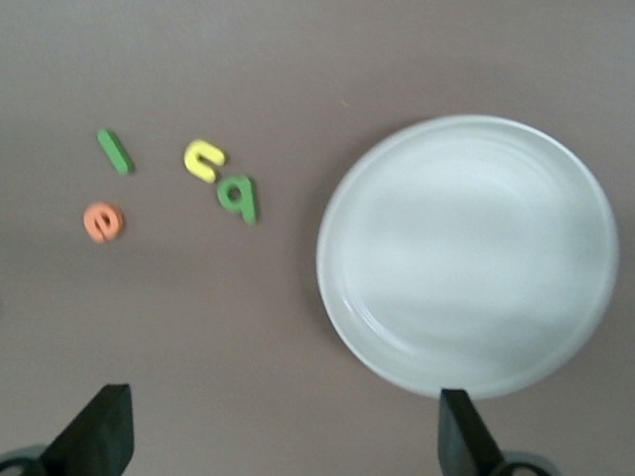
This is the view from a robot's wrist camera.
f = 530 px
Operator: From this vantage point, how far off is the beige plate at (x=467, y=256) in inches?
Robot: 14.7 in
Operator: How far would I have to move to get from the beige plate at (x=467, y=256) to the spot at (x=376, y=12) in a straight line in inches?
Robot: 7.0 in
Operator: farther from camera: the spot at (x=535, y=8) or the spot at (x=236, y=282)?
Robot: The spot at (x=236, y=282)
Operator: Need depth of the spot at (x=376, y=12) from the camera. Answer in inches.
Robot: 13.2 in
